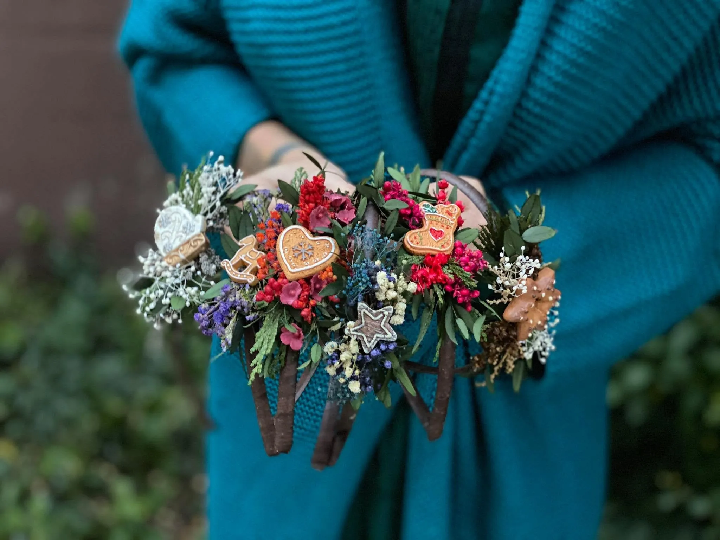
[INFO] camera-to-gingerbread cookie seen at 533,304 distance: 68.8 cm
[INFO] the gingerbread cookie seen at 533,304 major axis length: 5.4 cm
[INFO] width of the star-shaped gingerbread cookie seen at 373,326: 2.8 cm
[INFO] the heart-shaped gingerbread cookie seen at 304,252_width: 3.9 cm
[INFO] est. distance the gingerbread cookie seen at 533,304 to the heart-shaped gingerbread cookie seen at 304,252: 16.7 cm
